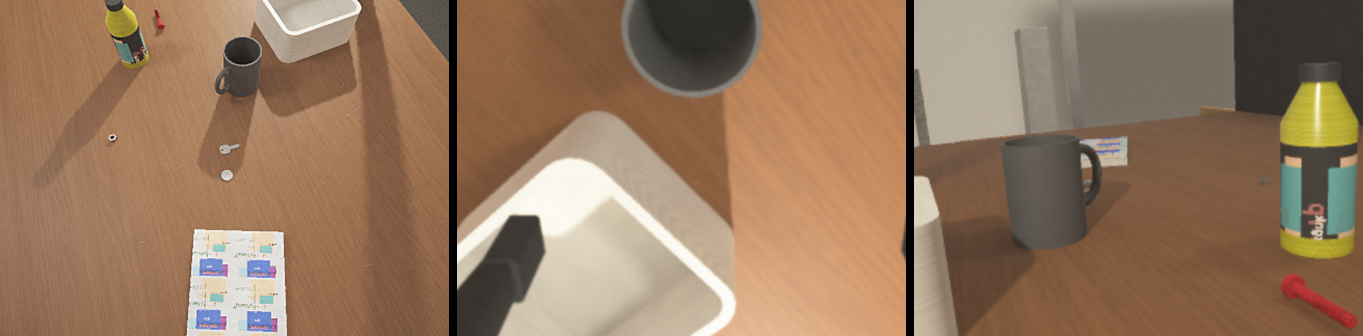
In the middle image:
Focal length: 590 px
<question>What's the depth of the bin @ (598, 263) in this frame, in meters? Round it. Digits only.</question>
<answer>0.47</answer>
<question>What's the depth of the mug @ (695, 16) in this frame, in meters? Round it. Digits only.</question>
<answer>0.38</answer>
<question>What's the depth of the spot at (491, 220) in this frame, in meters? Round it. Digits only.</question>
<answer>0.37</answer>
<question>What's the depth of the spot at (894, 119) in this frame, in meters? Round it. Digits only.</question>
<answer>0.40</answer>
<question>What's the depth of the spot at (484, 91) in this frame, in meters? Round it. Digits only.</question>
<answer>0.42</answer>
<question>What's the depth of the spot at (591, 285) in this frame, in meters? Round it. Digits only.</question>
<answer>0.48</answer>
